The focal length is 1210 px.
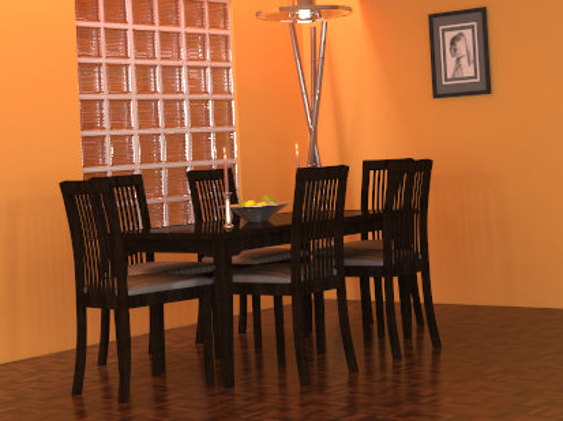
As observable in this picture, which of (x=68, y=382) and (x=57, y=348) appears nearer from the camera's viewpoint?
(x=68, y=382)

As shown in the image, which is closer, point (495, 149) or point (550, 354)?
point (550, 354)

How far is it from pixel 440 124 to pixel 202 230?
7.08ft

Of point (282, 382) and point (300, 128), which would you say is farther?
point (300, 128)

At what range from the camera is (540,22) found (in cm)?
600

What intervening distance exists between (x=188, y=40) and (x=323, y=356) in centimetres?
207

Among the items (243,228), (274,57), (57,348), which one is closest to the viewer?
(243,228)

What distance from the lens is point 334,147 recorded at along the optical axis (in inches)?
274

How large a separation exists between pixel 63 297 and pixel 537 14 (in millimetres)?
2707

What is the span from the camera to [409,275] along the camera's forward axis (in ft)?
17.8

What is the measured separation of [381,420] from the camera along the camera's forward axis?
152 inches

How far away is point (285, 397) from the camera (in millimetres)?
4334

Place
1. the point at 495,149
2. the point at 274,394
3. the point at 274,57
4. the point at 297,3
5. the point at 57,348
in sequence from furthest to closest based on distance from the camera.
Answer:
the point at 274,57 → the point at 495,149 → the point at 57,348 → the point at 297,3 → the point at 274,394

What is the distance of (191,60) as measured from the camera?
6383 millimetres

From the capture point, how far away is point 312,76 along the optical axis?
22.2 feet

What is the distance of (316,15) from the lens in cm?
540

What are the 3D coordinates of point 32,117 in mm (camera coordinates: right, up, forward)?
(-1138, 428, 5612)

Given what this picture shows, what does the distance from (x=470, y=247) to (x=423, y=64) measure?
1020 mm

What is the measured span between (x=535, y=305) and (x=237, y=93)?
1.96 metres

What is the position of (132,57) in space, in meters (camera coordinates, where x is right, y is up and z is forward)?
(-0.74, 0.77, 6.10)

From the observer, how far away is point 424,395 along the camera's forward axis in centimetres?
419

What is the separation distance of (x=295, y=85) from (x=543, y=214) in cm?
172

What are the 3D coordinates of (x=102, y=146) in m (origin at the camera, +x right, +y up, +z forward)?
(-0.86, 0.32, 5.95)
